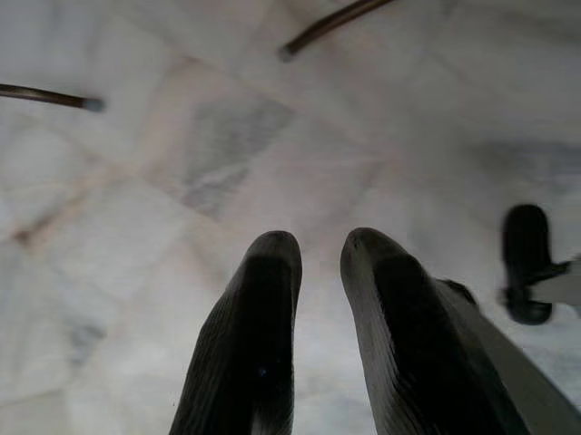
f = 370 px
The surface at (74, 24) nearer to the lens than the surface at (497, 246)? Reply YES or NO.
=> NO
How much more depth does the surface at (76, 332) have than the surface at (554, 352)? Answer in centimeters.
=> 19.9 centimeters
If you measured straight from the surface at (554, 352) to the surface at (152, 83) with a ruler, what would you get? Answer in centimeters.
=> 89.3 centimeters
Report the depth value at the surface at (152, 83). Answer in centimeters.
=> 78.0 centimeters
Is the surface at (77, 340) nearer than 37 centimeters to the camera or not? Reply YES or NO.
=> NO
